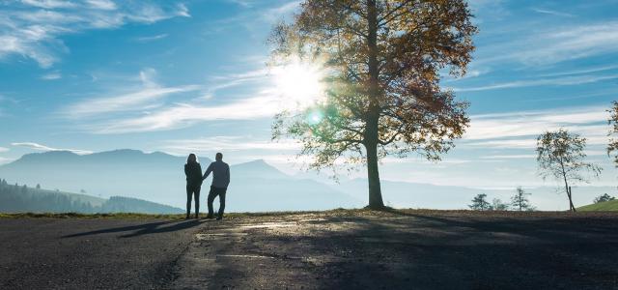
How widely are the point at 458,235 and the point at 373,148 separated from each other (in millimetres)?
15508

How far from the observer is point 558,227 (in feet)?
47.9

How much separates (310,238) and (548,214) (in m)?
15.9

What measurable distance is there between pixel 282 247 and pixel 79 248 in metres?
4.34

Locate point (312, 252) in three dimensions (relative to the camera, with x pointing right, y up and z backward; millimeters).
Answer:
(66, -2111, -9727)

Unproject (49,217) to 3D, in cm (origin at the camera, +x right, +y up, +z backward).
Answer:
(-1152, -320, -2205)

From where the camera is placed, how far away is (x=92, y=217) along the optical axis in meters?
22.4

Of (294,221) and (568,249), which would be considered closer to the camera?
(568,249)

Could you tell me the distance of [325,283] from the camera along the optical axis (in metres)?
7.00

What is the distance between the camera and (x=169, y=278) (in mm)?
7289

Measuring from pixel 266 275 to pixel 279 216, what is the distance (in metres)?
15.6

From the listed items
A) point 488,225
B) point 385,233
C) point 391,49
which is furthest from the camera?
point 391,49

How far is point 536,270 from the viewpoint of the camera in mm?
8008

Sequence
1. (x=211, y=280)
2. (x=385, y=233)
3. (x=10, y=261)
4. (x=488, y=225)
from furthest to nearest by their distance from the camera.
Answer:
(x=488, y=225)
(x=385, y=233)
(x=10, y=261)
(x=211, y=280)

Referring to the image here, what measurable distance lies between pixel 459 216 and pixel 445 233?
8.07 meters

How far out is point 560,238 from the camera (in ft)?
38.7

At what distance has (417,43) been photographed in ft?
81.7

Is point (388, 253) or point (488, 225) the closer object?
point (388, 253)

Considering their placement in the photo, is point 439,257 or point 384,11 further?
point 384,11

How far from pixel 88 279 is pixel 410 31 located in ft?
70.3

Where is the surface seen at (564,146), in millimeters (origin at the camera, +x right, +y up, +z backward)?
(28602, -162, -55562)

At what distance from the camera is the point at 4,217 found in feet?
71.7

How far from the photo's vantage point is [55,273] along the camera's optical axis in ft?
26.0
